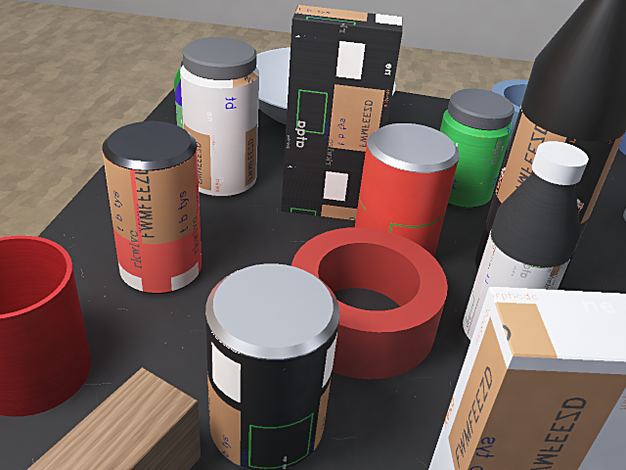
depth gap the surface at (397, 46) vs the bottle located at (531, 231): 3.9 in.
depth gap the surface at (181, 133) vs the surface at (532, 308): 7.5 in.
camera-to-box located at (335, 105) distance: 21.0 in.
distant one of the surface at (225, 294), the surface at (411, 282): The surface at (411, 282).
depth of the surface at (203, 168): 23.4 in.
3D distance between the box located at (335, 105) and the bottle located at (531, 231): 8.2 in.
